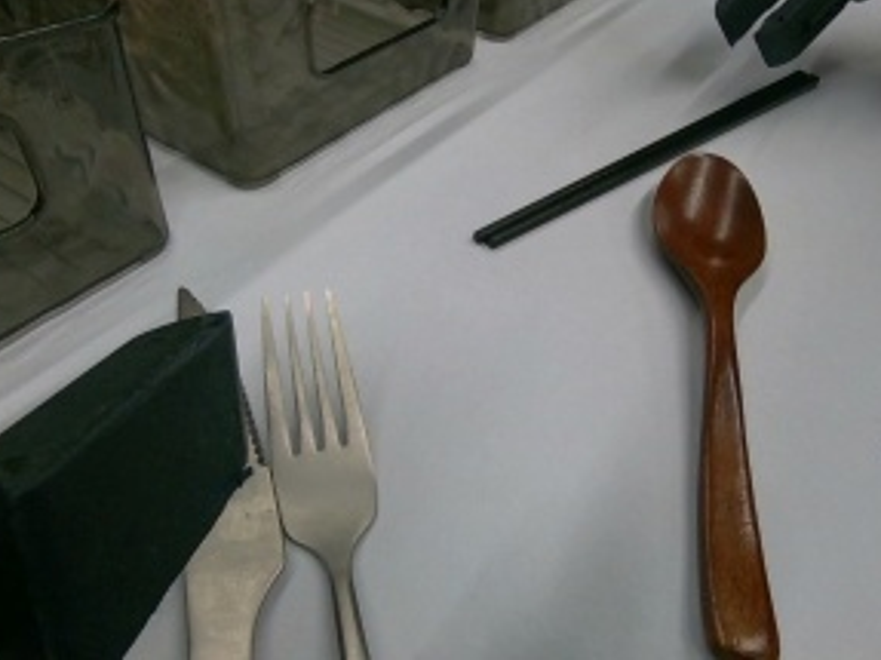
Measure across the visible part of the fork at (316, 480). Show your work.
Real span: about 2.3 cm
Edges: (278, 487), (372, 470)
Span in pixels = sqrt((372 - 278)^2 + (487 - 470)^2) = 96 px
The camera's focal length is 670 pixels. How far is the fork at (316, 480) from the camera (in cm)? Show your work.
Distance = focal length * real span / span in pixels = 670 * 2.3 / 96 = 16.1 cm
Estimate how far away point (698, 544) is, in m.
0.16
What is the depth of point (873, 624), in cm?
15.8
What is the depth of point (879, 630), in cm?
15.7
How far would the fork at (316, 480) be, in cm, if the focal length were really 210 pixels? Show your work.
Distance = focal length * real span / span in pixels = 210 * 2.3 / 96 = 5.0 cm
